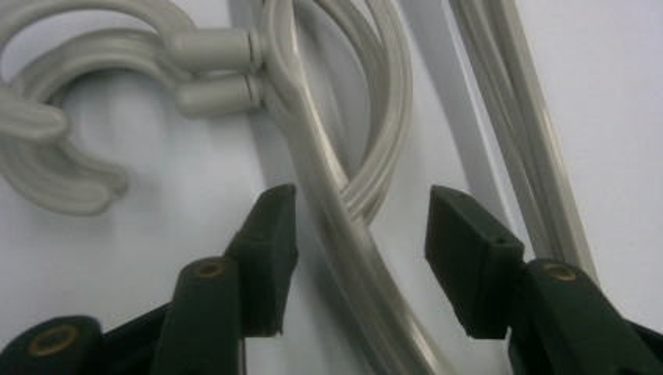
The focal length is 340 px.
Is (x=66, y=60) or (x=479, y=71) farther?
(x=479, y=71)

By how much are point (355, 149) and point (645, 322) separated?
17.0 cm

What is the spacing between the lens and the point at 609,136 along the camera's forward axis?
192 mm

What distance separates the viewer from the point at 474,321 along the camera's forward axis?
76 millimetres

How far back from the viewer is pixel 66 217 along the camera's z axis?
0.379 feet

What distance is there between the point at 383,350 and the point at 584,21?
22.8 cm

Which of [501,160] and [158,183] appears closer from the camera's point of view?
[158,183]

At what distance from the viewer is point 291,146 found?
13.0 centimetres

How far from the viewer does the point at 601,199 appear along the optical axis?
0.591 feet

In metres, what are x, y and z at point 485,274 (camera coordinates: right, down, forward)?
(0.033, 0.018, 0.072)

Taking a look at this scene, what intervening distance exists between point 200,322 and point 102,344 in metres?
0.018

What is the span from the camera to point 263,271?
6.9 cm

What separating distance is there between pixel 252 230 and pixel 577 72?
0.710 ft

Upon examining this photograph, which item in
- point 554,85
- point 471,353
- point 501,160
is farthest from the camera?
point 554,85

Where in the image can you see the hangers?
(343, 211)

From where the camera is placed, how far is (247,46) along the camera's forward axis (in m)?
0.114

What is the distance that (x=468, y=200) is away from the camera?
90 millimetres

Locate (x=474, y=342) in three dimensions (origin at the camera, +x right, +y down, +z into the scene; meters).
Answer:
(0.061, 0.066, 0.144)
